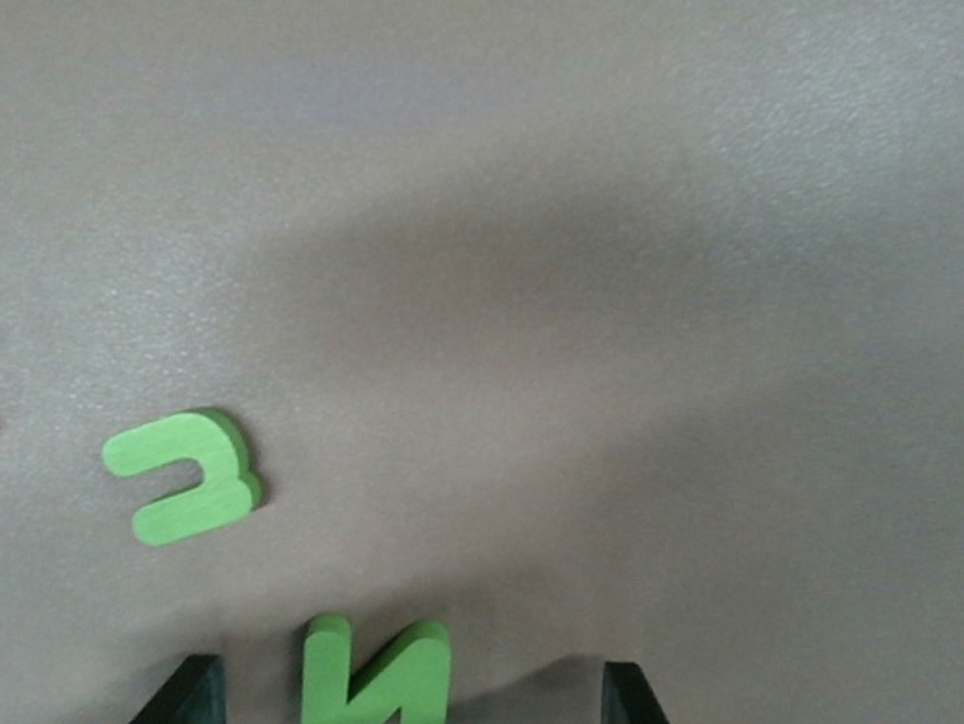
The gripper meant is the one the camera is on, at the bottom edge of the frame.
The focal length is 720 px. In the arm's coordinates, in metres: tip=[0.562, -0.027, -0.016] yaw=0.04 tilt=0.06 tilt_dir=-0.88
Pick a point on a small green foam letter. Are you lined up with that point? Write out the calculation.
Small green foam letter: pixel (408, 674)
Going straight down, the gripper lands at: (412, 703)
Gap right in the picture ≈ 0.000 m
Gap up in the picture ≈ 0.015 m
Picture right, in the arm's axes = (cos(yaw), sin(yaw)) = (cos(0.04), sin(0.04)) = (0.999, 0.040)
Picture up, in the arm's axes = (-sin(yaw), cos(yaw)) = (-0.040, 0.999)
Move = gap right * picture right + gap up * picture up = 0.000 * (0.999, 0.040) + 0.015 * (-0.040, 0.999) = (-0.001, 0.015) m
Target = tip + move = (0.562, -0.027) + (-0.001, 0.015) = (0.561, -0.012) m
Length of the move = sqrt((-0.001)^2 + 0.015^2) = 0.015 m
Lined up (within 0.02 m)? 0.015 < 0.02, so yes
